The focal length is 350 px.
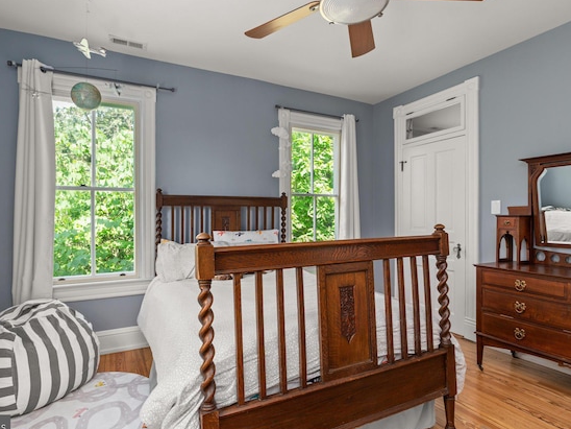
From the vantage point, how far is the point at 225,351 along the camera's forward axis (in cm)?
146

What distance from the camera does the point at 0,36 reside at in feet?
8.96

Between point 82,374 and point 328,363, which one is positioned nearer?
point 328,363

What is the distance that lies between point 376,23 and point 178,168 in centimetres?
217

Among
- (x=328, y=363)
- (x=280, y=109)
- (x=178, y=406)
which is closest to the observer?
(x=178, y=406)

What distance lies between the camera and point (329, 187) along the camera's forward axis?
175 inches

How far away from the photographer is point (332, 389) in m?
1.55

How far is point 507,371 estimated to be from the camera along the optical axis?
2.82 meters

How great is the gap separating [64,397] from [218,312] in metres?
1.29

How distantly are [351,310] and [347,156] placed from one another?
2.97 metres

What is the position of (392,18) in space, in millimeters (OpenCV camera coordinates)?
(815, -1500, 2709)

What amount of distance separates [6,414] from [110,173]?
1977mm

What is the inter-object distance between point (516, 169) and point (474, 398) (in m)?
1.97

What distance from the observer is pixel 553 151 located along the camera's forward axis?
9.66 feet

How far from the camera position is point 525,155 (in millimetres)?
3131

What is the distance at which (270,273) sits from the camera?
10.6 feet

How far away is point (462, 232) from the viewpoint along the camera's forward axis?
11.9ft

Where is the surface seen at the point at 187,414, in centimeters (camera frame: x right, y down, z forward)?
(-37, 76, 130)

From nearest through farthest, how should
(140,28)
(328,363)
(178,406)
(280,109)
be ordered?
1. (178,406)
2. (328,363)
3. (140,28)
4. (280,109)

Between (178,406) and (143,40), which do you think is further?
(143,40)

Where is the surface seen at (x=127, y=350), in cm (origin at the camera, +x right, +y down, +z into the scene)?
(-145, 124, 314)

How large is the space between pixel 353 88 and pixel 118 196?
2.89 m

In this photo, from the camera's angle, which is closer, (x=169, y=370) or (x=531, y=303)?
(x=169, y=370)
